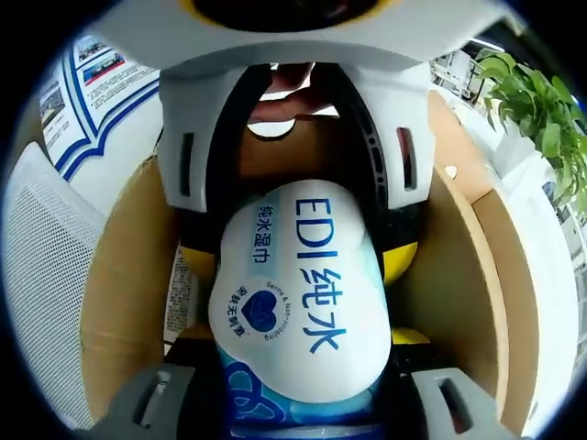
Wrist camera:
Question: The surface at (386, 150) vs the surface at (238, 230), which is nearer the lens? Tell me briefly.
Answer: The surface at (386, 150), by the look of it.

Question: Depth to the surface at (405, 185), please. Tell me briefly.
Answer: Close to 72 mm.

Question: Is the gap between the camera and the surface at (428, 212) smaller than 30 mm? Answer yes or no.
Answer: no

Question: How far away does the surface at (186, 331) sit from the point where this was shot? Tell me briefly.
Answer: 75 mm from the camera.

Question: From where this photo was taken, how far away is the surface at (275, 257)? Answer in a sentence.
Answer: I'd estimate 79 mm.

Question: Estimate depth: the surface at (372, 309). Tell me briefly.
Answer: 70 mm or so.

